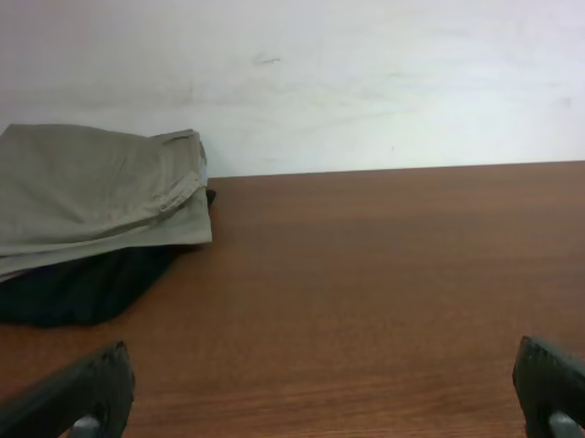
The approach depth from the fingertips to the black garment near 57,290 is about 23 centimetres.
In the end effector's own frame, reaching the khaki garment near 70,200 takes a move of 28 centimetres left, 10 centimetres down and 33 centimetres forward.
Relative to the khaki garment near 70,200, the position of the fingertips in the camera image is lower.
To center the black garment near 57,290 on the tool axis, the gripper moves 25 centimetres left and 15 centimetres down.
